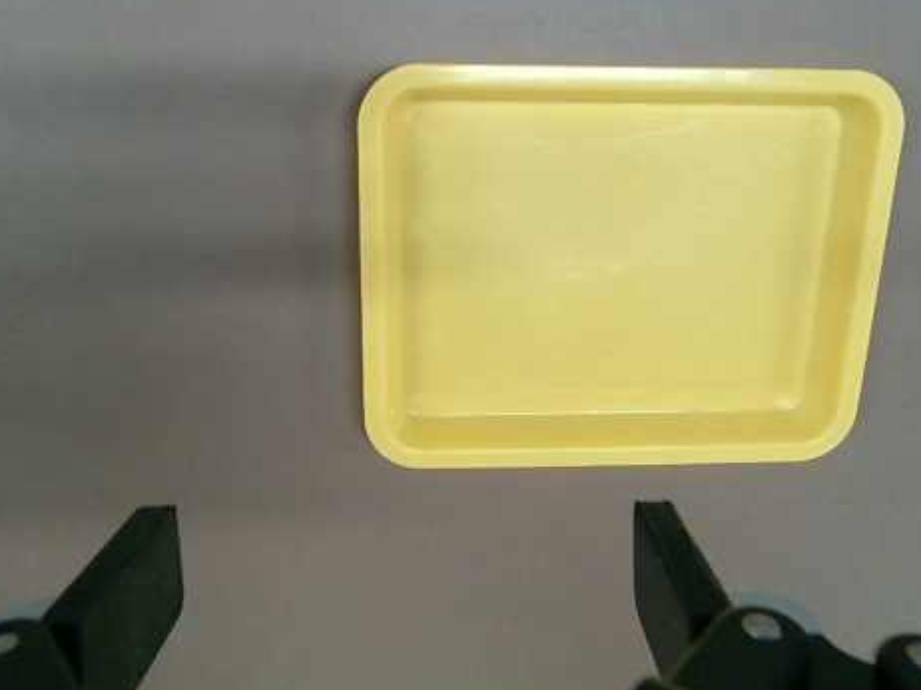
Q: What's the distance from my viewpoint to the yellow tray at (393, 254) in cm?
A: About 49.0 cm.
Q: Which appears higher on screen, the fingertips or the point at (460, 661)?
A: The fingertips.
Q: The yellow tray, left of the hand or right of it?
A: Left.
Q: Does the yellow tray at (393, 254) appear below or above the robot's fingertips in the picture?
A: Above.
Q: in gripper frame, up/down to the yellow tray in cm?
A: Up by 1.1 cm.
